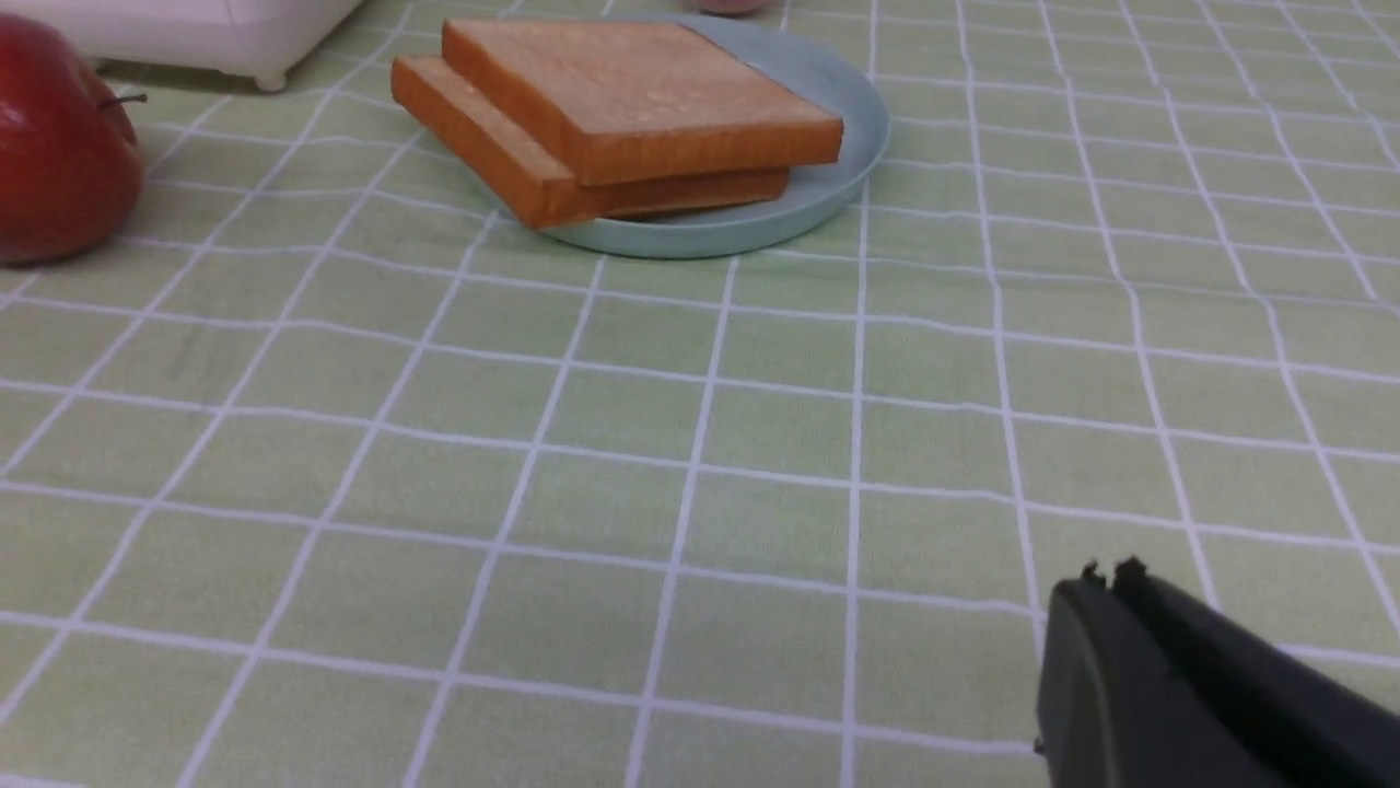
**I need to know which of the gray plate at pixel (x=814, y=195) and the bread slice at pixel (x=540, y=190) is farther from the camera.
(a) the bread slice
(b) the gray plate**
b

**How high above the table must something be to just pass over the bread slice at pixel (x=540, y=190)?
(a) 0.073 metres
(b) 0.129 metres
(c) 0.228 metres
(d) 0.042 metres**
d

